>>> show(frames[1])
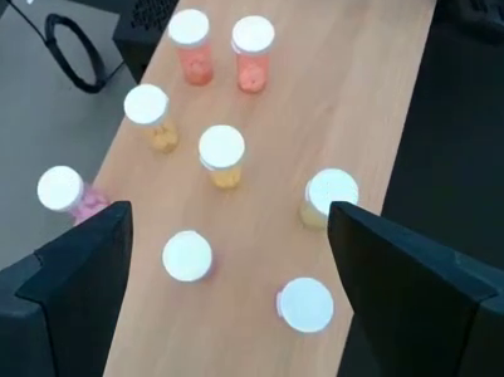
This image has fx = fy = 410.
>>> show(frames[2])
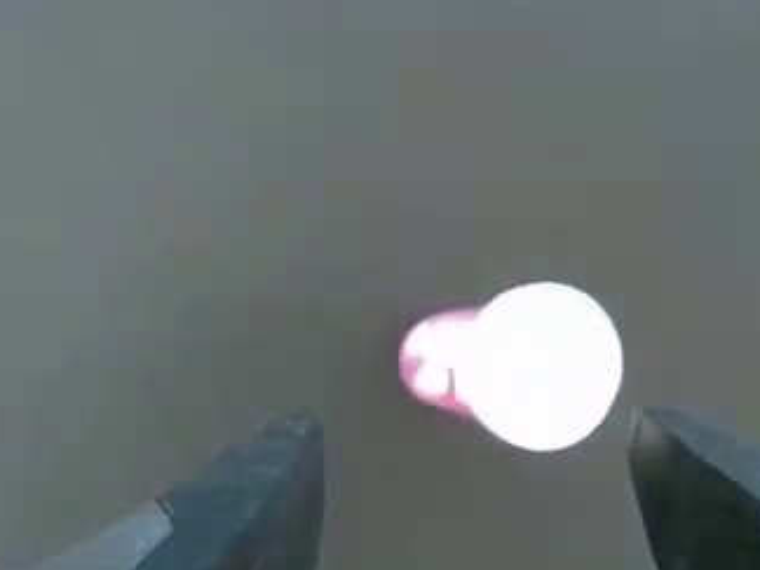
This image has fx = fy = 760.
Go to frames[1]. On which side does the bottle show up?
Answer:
left
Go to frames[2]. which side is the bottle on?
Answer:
right
